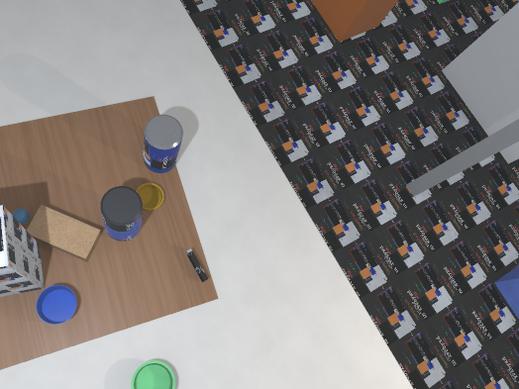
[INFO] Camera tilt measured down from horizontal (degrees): 66°
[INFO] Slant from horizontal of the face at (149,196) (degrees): 0°
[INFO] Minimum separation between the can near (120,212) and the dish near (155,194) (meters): 0.01 m
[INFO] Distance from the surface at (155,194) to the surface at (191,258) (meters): 0.14 m
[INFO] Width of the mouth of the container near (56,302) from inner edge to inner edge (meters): 0.06 m
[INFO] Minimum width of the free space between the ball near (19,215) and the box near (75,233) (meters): 0.01 m
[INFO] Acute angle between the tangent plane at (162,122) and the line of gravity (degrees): 90°
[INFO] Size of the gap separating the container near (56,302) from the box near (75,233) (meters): 0.05 m
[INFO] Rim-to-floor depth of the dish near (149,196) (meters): 0.01 m
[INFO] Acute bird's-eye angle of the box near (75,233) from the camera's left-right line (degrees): 20°
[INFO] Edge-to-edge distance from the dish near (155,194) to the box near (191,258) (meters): 0.10 m
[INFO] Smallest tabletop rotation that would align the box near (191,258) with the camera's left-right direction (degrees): 58°
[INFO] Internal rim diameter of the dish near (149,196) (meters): 0.05 m
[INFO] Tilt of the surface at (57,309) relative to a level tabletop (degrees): 0°
